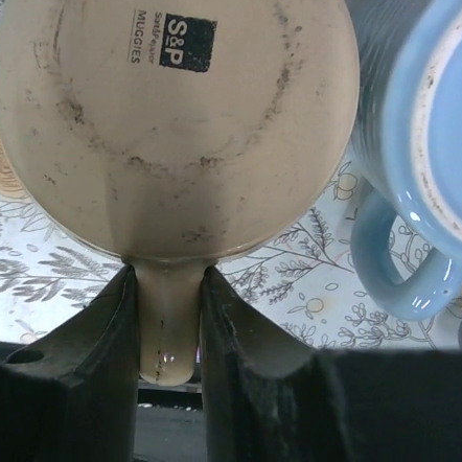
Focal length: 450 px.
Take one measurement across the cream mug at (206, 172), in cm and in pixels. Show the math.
Real size ≈ 7.0 cm
Edge pixels: (16, 172), (331, 172)
Size in pixels = 331 - 16 = 315 px
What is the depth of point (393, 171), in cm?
12.9
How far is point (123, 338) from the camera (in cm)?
9.8
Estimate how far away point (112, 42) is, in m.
0.09
